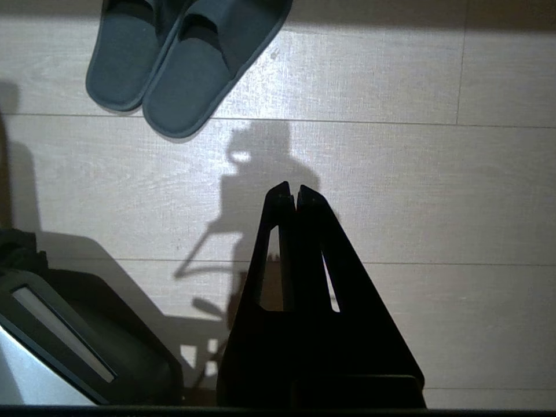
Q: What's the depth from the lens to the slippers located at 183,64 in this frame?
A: Its depth is about 47.4 cm.
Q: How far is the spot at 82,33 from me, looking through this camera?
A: Somewhere near 47.5 cm.
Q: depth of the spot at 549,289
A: The depth is 56.6 cm.
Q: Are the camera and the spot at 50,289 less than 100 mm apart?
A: No
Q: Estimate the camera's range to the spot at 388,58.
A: The depth is 50.3 cm.
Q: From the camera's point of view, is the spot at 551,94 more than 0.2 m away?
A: Yes
